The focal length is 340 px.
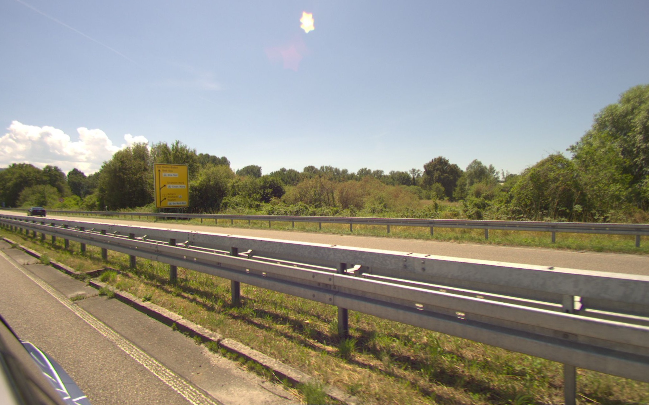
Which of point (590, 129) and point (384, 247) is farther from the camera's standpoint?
point (590, 129)

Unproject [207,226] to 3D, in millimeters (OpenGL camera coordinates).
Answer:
(-8152, -1789, -24592)

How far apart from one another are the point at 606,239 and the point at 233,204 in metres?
28.3

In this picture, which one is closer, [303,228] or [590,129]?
[303,228]

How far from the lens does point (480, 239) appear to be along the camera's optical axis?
40.5ft

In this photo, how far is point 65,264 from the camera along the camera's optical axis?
8.49 m

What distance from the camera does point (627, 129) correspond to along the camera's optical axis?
24569 millimetres

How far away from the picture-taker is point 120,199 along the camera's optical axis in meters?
45.1

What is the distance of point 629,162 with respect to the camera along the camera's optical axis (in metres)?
14.6

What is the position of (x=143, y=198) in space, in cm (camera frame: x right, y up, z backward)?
(-2482, 34, -4750)

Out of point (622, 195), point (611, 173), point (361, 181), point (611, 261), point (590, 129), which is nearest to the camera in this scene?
point (611, 261)

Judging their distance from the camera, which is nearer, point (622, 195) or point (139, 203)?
point (622, 195)

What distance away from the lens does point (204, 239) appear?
15940 millimetres

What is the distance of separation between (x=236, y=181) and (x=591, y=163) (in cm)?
3724

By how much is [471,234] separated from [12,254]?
1714cm

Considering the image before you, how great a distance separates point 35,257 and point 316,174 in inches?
923

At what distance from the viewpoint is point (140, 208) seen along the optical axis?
1793 inches

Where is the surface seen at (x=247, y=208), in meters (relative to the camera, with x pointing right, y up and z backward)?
(-7.06, -0.65, -33.05)

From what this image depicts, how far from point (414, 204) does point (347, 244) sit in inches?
692

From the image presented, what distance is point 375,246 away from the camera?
470 inches

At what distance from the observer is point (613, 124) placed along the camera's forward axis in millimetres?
25300

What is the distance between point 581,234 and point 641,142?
1759 centimetres

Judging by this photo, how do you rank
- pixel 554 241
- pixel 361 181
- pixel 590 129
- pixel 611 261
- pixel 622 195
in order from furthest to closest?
pixel 361 181 → pixel 590 129 → pixel 622 195 → pixel 554 241 → pixel 611 261
